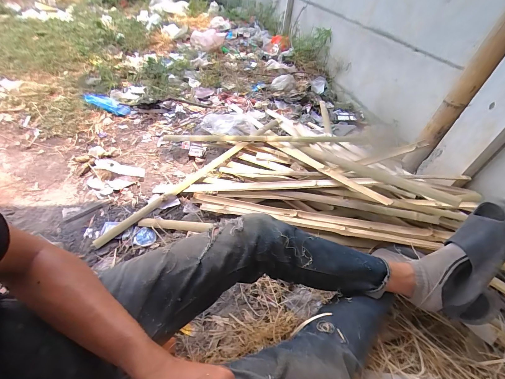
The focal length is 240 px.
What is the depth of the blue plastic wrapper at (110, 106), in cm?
130.2
